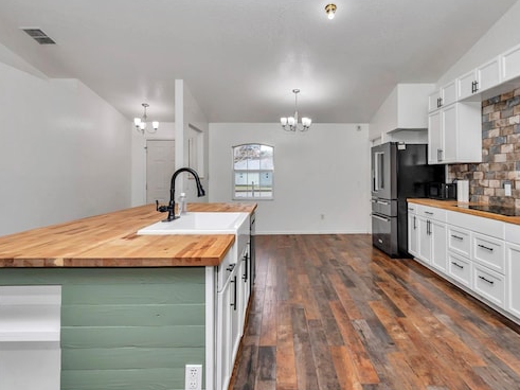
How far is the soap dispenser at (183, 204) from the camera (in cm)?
238.7
